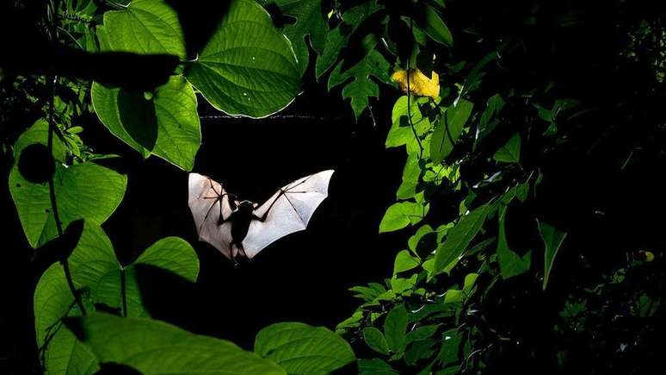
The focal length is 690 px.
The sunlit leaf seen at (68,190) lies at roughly 103.4 centimeters from the camera.
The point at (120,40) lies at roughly 100.2 centimeters from the camera.
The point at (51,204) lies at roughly 101.6 centimeters from the camera.
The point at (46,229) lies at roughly 101.4 centimeters from the camera.
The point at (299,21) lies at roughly 149.5 centimeters from the camera.
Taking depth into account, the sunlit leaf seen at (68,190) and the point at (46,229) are 6.6 centimeters apart.
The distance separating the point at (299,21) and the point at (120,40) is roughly 56.6 centimeters.
